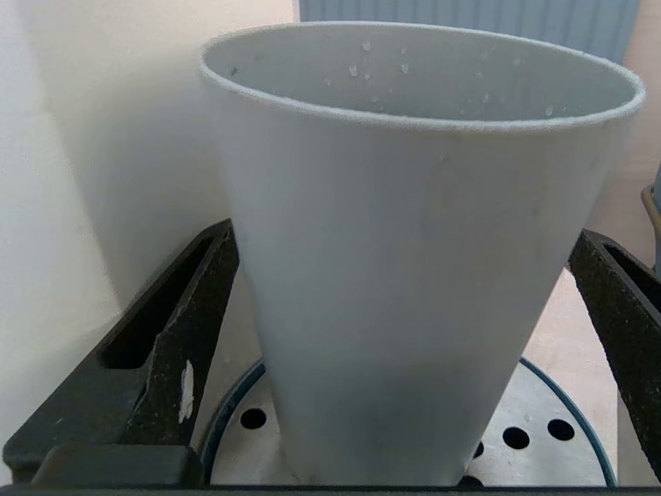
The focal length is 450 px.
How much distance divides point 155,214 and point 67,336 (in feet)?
0.105

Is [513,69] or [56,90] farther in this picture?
[513,69]

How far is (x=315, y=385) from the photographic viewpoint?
0.091m

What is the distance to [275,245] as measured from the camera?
7.1 cm

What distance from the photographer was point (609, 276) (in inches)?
3.86

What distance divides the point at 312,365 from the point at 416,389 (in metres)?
0.020

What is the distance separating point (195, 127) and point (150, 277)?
0.127ft

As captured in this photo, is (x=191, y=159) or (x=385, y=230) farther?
(x=191, y=159)

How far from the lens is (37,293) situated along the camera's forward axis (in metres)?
0.092

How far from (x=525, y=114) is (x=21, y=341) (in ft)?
0.391

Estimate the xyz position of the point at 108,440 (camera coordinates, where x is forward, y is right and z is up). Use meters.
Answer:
(0.069, -0.033, -0.029)

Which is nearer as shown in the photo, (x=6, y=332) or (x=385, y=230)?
(x=385, y=230)

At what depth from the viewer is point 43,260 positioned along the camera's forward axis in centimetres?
9.0

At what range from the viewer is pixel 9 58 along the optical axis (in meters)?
0.073

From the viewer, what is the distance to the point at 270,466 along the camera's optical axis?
13.4 centimetres

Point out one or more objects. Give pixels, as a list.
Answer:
- cup (416, 262)

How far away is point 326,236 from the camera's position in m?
0.064

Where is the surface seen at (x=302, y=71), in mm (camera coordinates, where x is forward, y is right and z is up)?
(107, -6, 42)
